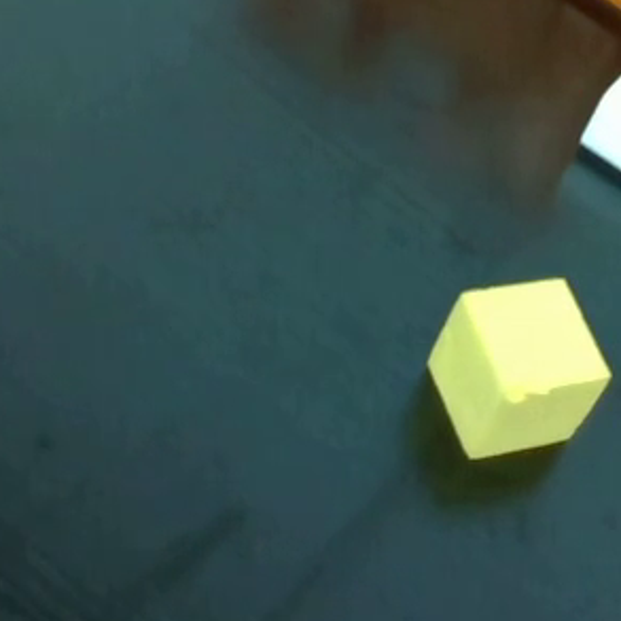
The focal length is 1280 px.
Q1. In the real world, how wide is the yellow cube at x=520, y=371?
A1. roughly 1.9 in

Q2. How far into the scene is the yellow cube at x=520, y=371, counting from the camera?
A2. That's 14.1 in.

